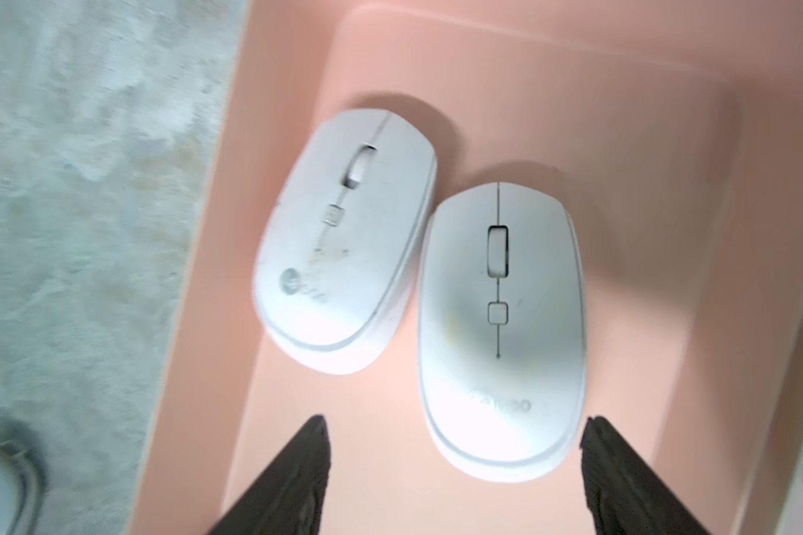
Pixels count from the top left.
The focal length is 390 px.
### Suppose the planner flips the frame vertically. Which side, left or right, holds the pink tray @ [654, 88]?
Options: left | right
right

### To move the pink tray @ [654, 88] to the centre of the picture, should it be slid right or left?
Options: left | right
left

